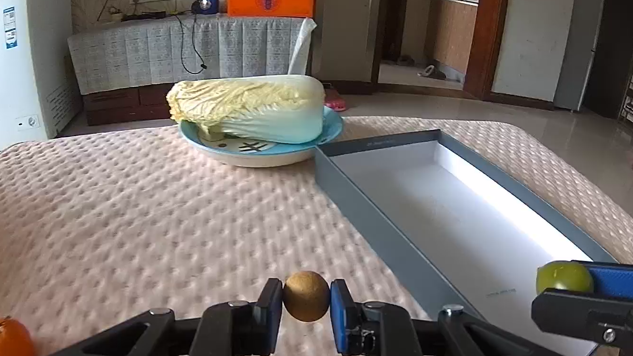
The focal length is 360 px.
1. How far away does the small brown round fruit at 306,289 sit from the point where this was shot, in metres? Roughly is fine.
0.14 metres
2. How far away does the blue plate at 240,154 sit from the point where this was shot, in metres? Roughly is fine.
0.36 metres
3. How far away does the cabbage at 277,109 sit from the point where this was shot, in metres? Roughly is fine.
0.40 metres
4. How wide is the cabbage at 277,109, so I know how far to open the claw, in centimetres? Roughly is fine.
7 centimetres
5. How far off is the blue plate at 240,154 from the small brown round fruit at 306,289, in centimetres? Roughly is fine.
24 centimetres
